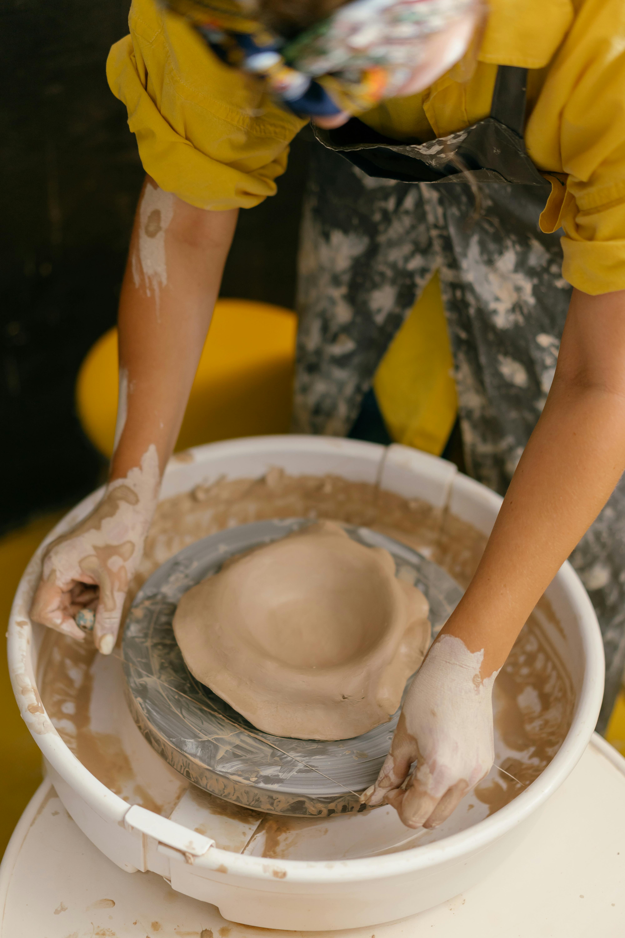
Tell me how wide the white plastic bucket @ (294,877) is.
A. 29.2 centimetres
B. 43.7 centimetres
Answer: B
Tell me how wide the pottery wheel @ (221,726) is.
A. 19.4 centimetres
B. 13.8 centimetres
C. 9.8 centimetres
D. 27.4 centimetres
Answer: D
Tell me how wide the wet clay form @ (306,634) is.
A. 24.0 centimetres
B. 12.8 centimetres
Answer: A
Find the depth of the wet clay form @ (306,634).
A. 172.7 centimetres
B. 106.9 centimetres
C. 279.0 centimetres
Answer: B
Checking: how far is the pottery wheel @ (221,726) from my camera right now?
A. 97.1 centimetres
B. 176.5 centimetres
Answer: A
